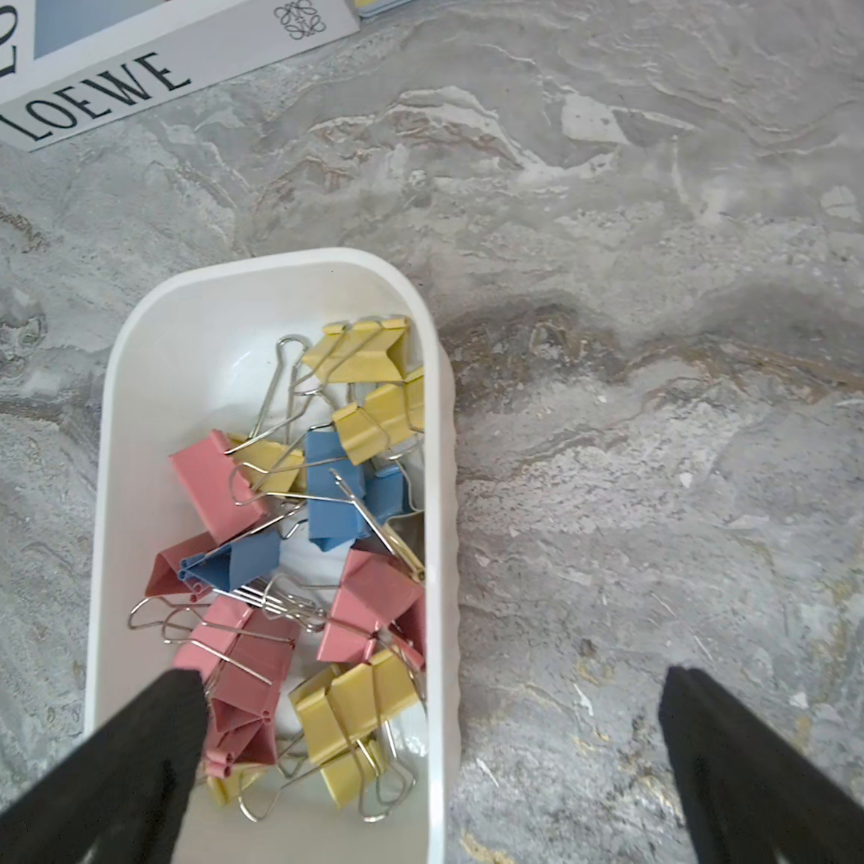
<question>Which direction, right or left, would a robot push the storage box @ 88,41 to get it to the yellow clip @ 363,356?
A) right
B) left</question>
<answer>A</answer>
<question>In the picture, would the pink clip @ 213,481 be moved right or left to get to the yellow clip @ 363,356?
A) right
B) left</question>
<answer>A</answer>
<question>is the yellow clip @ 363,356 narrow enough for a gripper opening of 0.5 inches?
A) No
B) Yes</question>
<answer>A</answer>
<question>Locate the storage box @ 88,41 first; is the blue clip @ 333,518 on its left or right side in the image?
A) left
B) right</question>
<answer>B</answer>
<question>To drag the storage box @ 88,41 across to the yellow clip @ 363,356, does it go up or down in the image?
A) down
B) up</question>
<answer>A</answer>
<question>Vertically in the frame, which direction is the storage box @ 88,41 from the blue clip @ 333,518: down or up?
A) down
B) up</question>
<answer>B</answer>
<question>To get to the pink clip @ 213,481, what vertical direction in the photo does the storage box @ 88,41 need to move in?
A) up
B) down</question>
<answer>B</answer>
